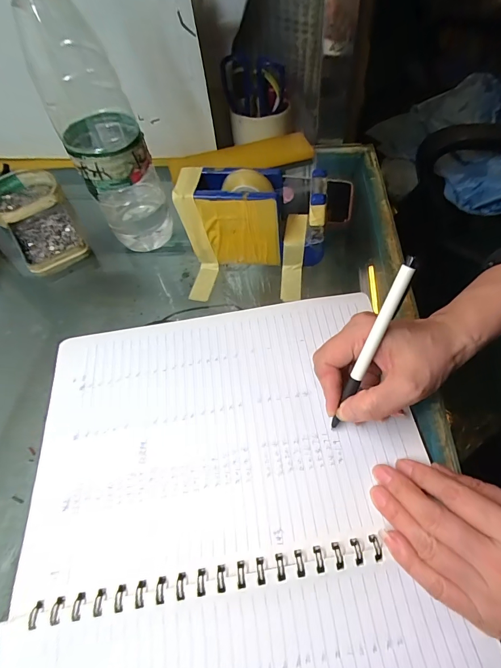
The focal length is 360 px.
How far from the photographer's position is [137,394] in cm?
30.4

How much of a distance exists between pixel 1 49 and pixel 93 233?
0.236m

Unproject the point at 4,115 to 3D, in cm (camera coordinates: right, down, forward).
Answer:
(-31.0, -27.7, 49.7)

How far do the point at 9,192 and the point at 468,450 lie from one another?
691 millimetres

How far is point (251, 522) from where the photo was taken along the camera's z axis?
9.47 inches

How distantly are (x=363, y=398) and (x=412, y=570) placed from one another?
4.12 inches

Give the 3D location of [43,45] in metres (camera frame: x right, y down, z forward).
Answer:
(-0.142, -0.201, 0.271)

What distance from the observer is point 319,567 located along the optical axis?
0.710 ft

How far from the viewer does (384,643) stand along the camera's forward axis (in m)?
0.197

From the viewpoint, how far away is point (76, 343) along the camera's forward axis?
34.2 cm

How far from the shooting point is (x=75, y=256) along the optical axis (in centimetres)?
40.1

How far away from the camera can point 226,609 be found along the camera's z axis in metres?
0.211

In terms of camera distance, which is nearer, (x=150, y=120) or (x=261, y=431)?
(x=261, y=431)

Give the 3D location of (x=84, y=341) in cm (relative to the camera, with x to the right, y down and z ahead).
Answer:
(-15.0, 0.8, 34.2)

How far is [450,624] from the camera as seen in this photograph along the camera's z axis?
0.638 ft

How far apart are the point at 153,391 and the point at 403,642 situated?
9.49 inches

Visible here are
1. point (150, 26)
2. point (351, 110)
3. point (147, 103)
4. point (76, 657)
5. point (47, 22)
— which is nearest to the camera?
point (76, 657)

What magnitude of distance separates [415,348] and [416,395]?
3.3cm

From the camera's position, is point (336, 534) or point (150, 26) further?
point (150, 26)

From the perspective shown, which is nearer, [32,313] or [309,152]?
[309,152]

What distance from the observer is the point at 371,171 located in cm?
45.3

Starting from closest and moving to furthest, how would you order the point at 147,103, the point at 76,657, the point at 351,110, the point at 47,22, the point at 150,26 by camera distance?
the point at 76,657, the point at 47,22, the point at 150,26, the point at 147,103, the point at 351,110

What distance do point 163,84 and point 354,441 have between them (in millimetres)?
444
